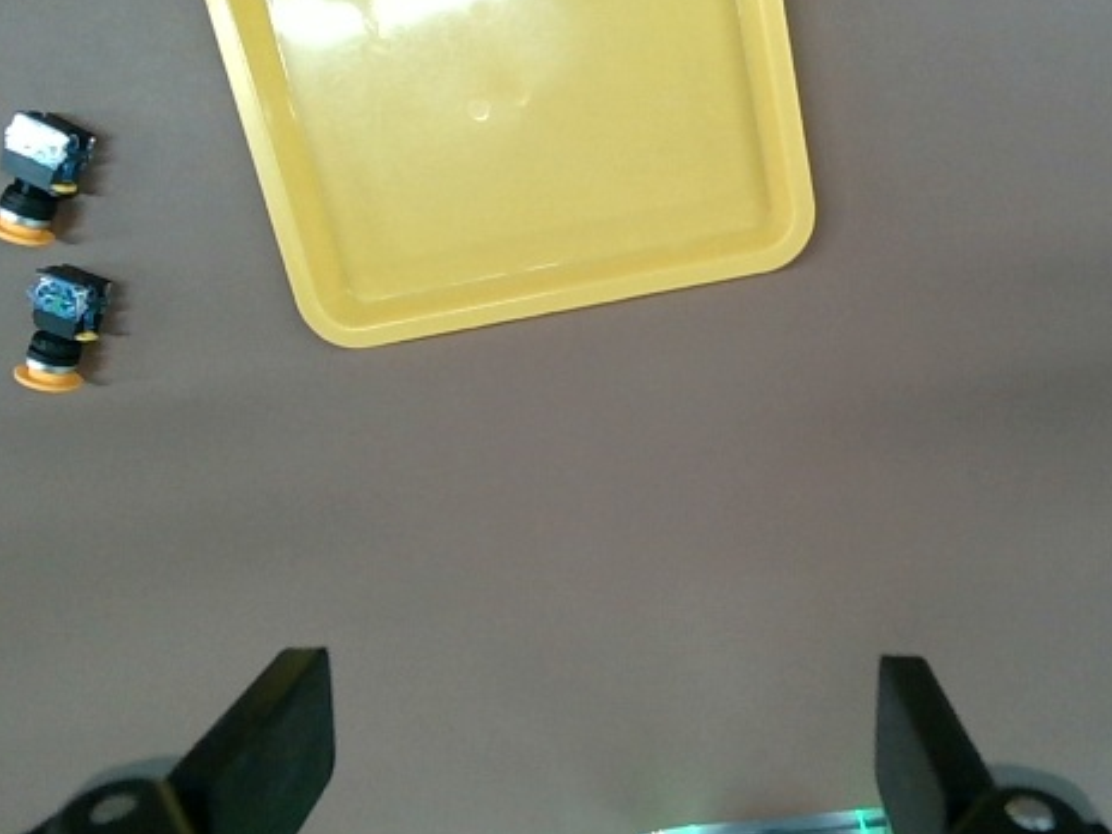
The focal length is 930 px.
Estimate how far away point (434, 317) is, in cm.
59.9
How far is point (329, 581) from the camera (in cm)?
66.9
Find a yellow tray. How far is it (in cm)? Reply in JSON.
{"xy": [514, 80], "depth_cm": 58.2}
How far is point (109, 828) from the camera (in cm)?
10.1
